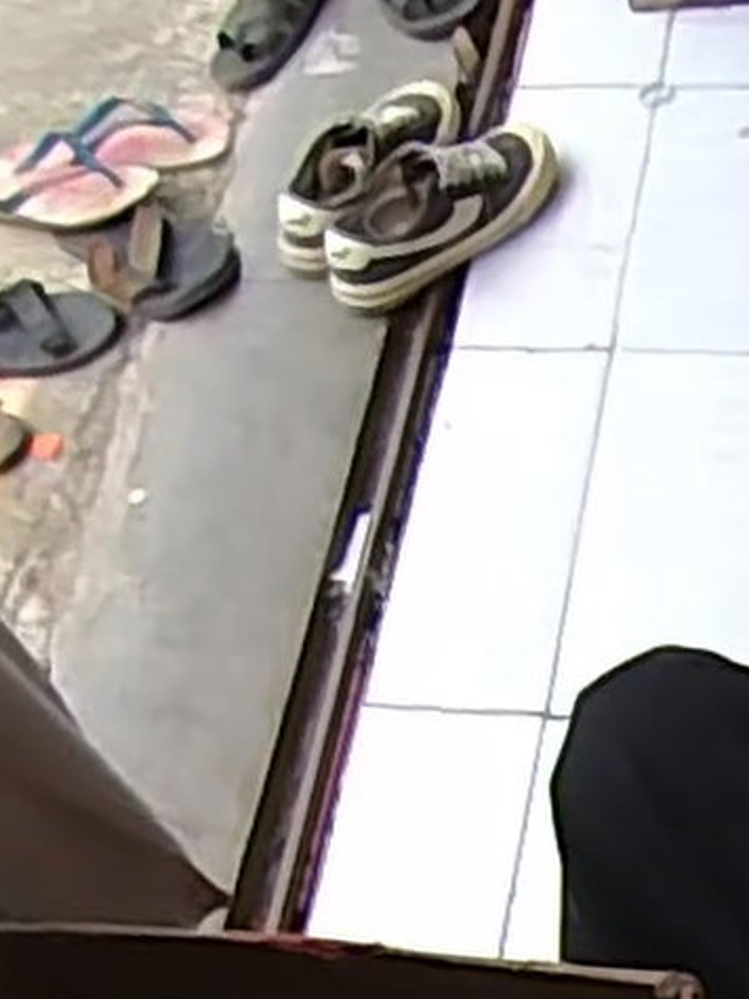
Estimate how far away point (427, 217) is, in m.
1.510
